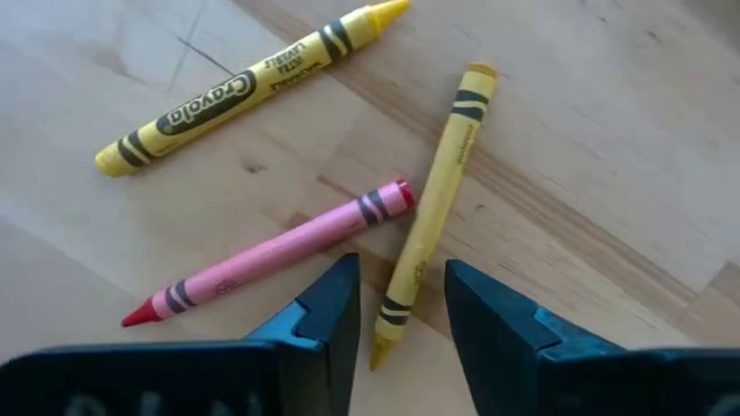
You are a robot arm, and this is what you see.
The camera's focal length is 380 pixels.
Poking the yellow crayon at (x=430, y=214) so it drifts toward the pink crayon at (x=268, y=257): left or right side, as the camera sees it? Right
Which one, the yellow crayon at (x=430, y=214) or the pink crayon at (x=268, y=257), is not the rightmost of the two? The pink crayon
